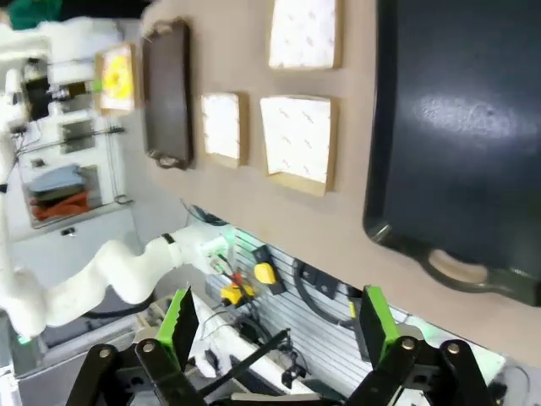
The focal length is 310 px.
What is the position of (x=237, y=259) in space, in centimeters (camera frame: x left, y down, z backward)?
(12.1, 15.9, -97.8)

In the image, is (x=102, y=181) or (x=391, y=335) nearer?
(x=391, y=335)

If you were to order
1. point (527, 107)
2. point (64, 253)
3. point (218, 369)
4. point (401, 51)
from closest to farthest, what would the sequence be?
point (527, 107) < point (401, 51) < point (218, 369) < point (64, 253)

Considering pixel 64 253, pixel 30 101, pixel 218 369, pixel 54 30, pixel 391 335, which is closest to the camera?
pixel 391 335

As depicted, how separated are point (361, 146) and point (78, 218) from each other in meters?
4.099

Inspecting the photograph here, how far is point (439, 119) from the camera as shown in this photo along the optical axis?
1.023ft

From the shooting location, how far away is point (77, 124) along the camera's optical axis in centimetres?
316.3

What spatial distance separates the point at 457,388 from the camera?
0.222 feet

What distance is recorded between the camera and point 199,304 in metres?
1.169

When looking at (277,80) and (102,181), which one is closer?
(277,80)

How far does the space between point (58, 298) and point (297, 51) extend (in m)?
0.757

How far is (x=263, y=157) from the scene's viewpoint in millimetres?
554

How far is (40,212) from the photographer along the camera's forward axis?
2979 millimetres

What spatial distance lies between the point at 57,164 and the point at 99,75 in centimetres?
348.7

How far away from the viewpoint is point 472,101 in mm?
278

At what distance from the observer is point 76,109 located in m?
3.092

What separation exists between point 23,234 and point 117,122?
1946mm

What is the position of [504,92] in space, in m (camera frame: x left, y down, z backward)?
(-0.247, -0.126, -0.247)

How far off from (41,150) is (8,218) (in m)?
0.974

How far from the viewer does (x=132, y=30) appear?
9.153 ft

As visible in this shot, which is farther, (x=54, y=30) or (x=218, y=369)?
(x=54, y=30)

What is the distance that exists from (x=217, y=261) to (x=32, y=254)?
369.4 centimetres

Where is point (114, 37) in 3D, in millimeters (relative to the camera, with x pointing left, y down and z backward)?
(2015, -2167, -3070)
